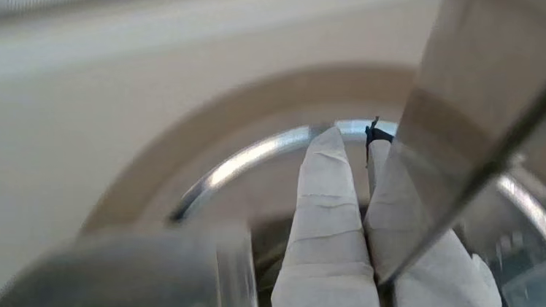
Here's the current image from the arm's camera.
Question: What's the depth of pixel (240, 66) in this frame?
Answer: 282 millimeters

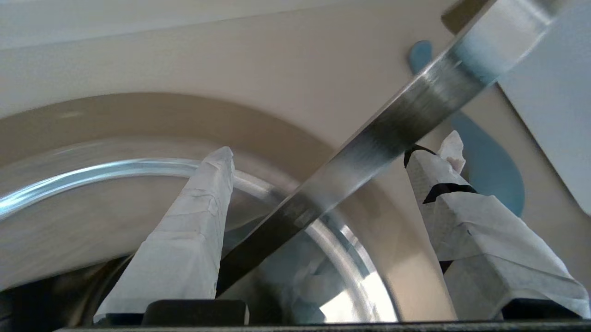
Question: What's the depth of pixel (258, 179) in this frame?
Answer: 159 millimeters

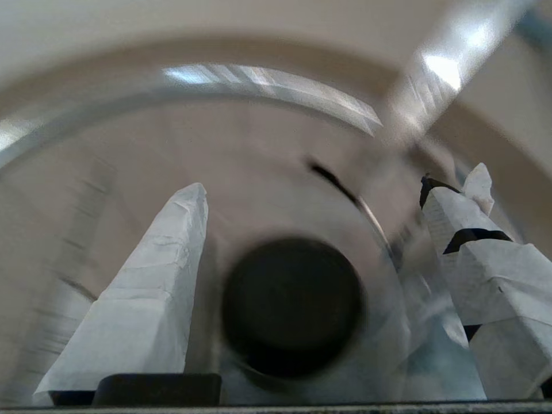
Question: What's the depth of pixel (332, 96) in this frame?
Answer: 185 millimeters

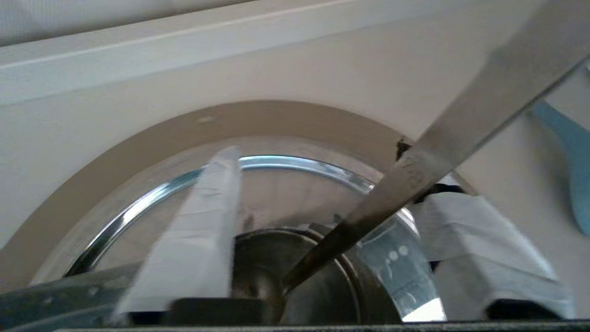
Question: What's the depth of pixel (66, 258) in this frame?
Answer: 150 millimeters

